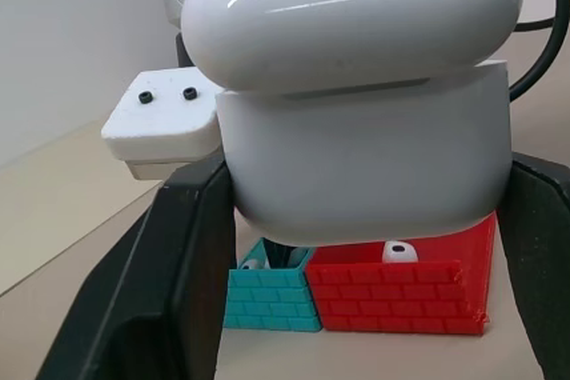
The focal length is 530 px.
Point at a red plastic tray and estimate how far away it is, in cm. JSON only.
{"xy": [436, 294], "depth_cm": 21.0}
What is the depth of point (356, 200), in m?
0.089
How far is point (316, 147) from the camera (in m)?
0.087
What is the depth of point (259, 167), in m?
0.089
